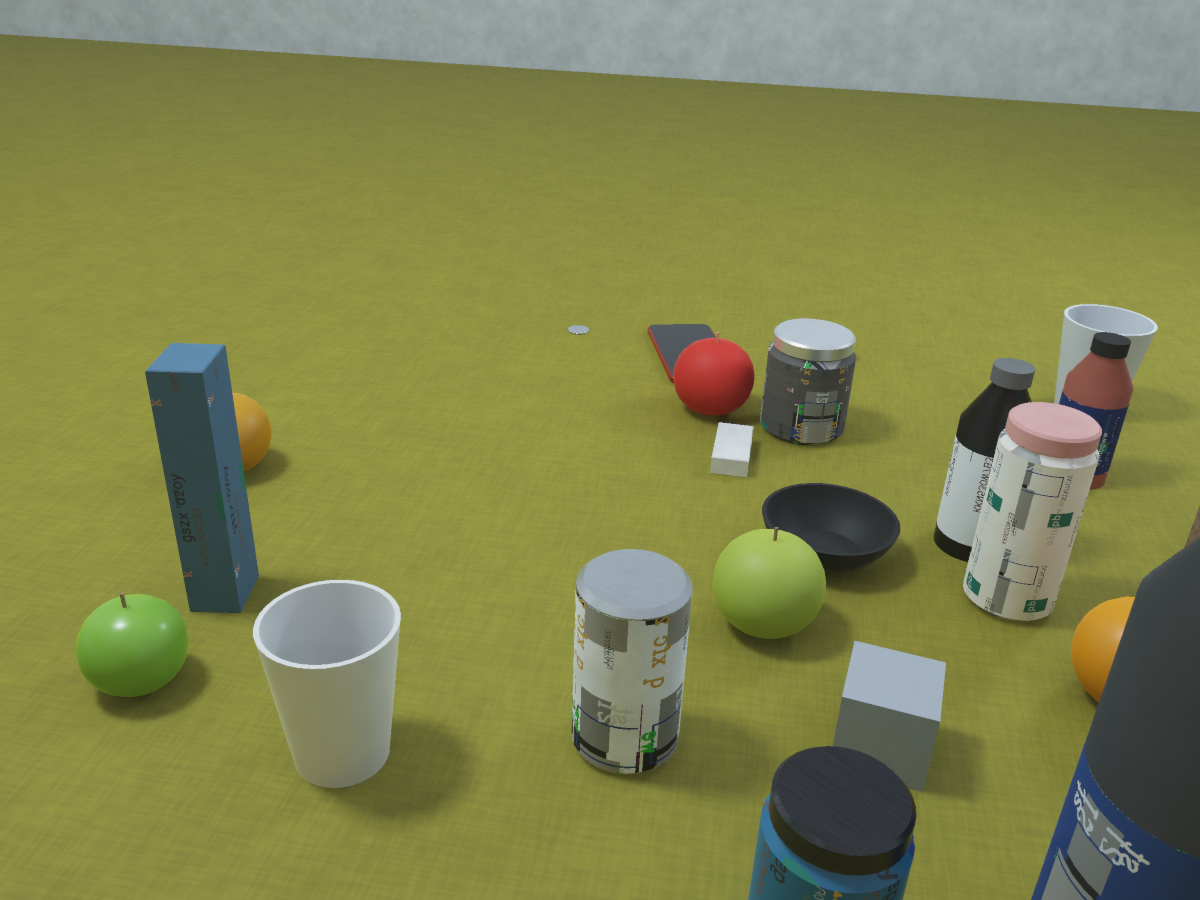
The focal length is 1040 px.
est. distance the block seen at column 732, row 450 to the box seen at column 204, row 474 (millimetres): 463
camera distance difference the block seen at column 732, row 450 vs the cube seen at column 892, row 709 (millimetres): 352
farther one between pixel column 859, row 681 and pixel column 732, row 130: pixel column 732, row 130
